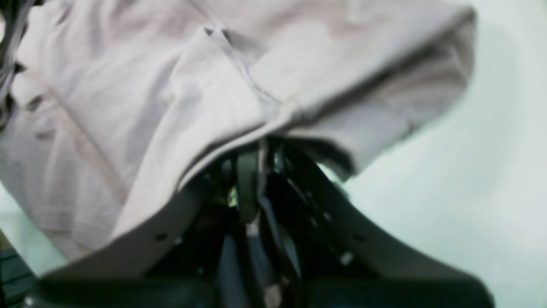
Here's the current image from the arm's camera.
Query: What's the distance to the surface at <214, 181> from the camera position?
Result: 8.1 cm
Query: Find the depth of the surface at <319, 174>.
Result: 8.2 cm
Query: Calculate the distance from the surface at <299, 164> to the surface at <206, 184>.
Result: 3.4 cm
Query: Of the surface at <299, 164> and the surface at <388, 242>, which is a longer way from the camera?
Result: the surface at <299, 164>
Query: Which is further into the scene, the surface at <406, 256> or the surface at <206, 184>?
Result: the surface at <206, 184>
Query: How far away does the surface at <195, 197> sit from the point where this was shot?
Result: 7.3 cm
